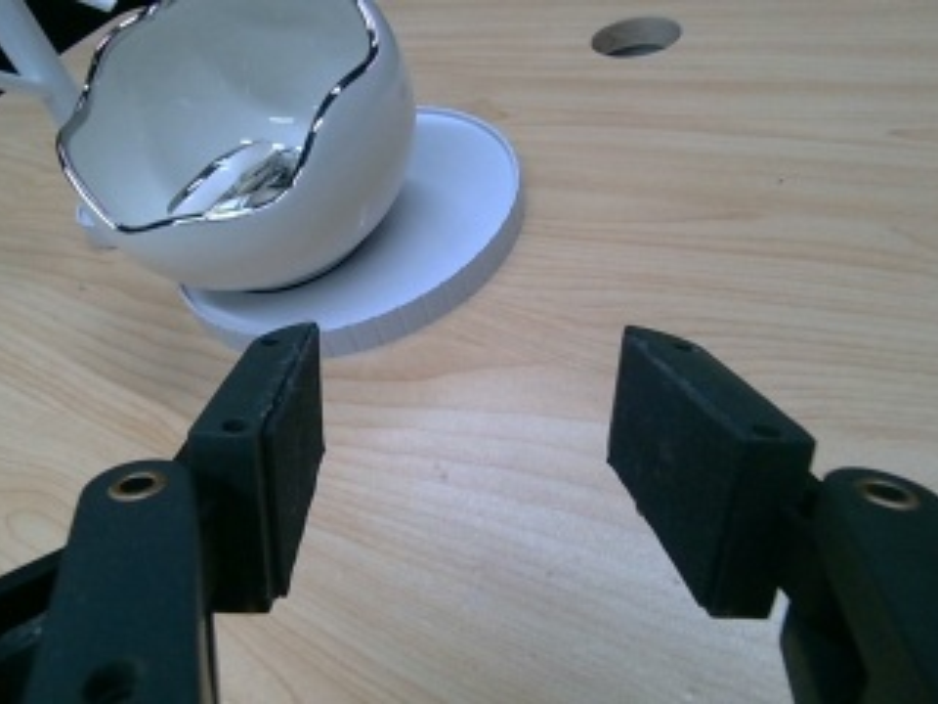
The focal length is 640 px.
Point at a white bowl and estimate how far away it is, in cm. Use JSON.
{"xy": [235, 130], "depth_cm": 29.9}
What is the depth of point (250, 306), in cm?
26.8
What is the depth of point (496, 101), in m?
0.36
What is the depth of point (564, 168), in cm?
30.1
